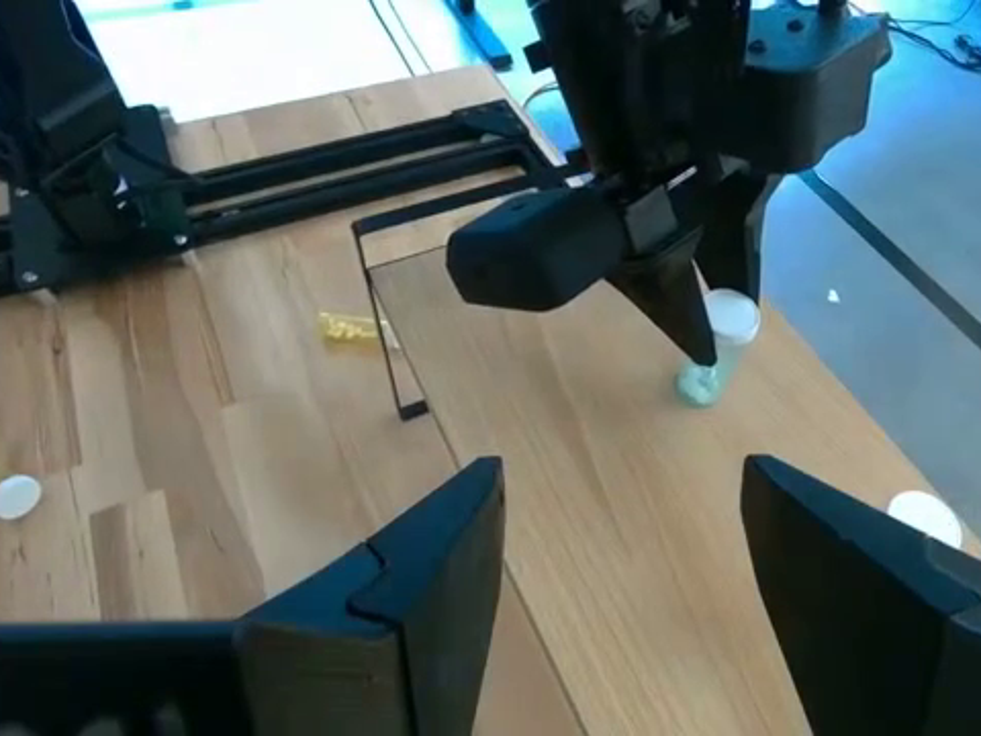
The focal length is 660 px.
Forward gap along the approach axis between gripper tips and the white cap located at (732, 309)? approximately 18.5 centimetres
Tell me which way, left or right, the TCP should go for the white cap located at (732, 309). right
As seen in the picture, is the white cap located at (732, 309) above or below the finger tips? above
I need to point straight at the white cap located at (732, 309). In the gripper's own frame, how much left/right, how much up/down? right: 6.0 centimetres, down: 2.1 centimetres
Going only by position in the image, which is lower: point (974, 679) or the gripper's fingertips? point (974, 679)
